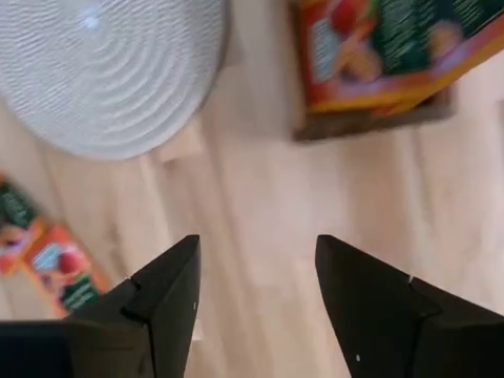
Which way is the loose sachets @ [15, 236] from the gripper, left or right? From the hand's current position, the loose sachets @ [15, 236] are to the left.
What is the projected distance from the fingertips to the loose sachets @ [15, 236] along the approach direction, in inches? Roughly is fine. Along where the gripper points, the separation between its tips and the loose sachets @ [15, 236] is 6 in.
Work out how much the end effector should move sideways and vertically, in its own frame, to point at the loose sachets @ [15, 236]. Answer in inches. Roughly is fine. The sideways and vertical offset from the gripper's axis to the loose sachets @ [15, 236] is 8 in to the left and 3 in down.
